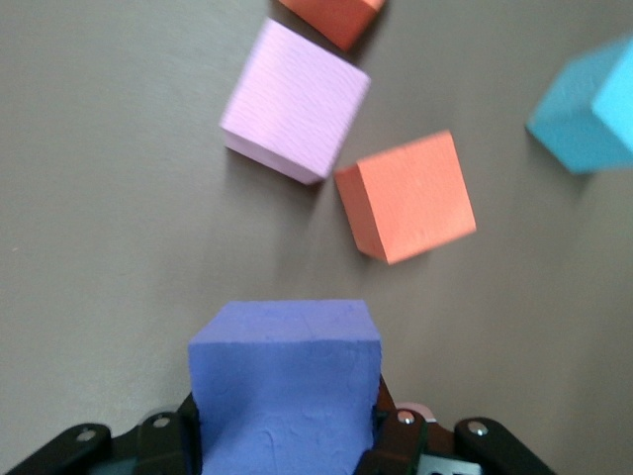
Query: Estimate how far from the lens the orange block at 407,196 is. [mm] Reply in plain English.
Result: The estimated depth of the orange block at 407,196 from the camera is 222 mm.
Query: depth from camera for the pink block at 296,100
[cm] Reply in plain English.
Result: The distance between the lens and the pink block at 296,100 is 20.0 cm.
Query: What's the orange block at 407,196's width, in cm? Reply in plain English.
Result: In reality, the orange block at 407,196 is 8.0 cm wide.
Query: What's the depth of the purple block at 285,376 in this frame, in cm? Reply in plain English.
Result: The purple block at 285,376 appears at a camera distance of 12.1 cm.
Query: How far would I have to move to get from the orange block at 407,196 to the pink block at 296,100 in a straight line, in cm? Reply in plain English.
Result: The pink block at 296,100 lies at a distance from the orange block at 407,196 of about 8.3 cm.
